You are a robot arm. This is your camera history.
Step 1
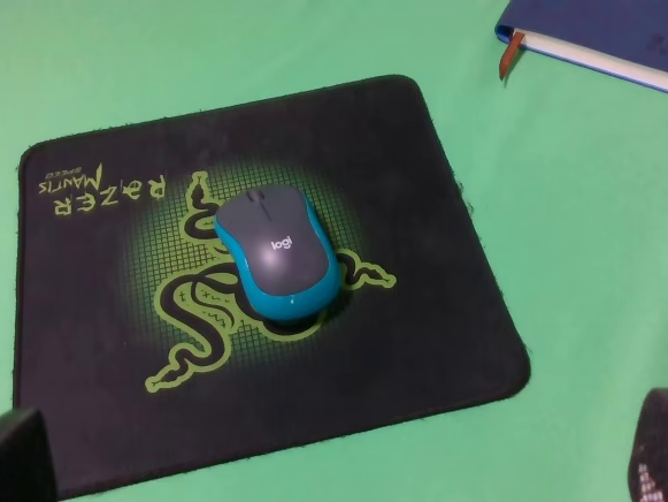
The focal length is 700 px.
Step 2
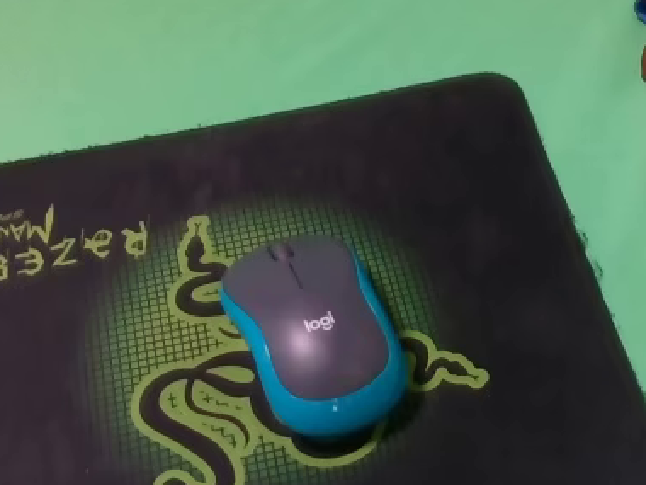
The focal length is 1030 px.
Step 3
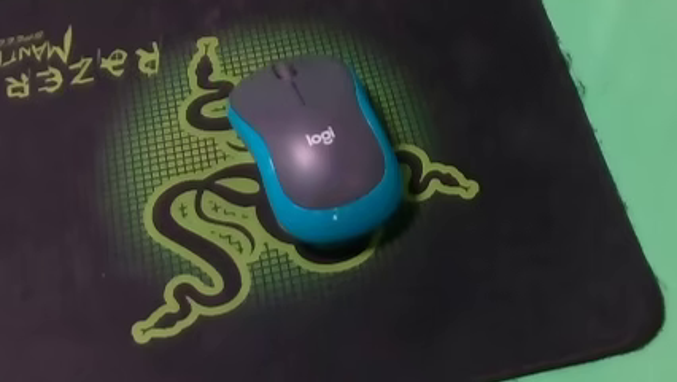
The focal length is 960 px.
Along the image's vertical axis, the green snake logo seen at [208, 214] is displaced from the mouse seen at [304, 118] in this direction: down.
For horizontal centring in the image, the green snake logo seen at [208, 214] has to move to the right.
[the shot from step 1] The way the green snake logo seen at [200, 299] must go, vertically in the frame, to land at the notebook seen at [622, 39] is up.
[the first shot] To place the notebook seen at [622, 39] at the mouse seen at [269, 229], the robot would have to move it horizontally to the left in the image.
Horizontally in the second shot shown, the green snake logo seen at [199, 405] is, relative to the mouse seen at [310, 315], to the left.
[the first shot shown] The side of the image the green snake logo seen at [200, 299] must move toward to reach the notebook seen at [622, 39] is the right.
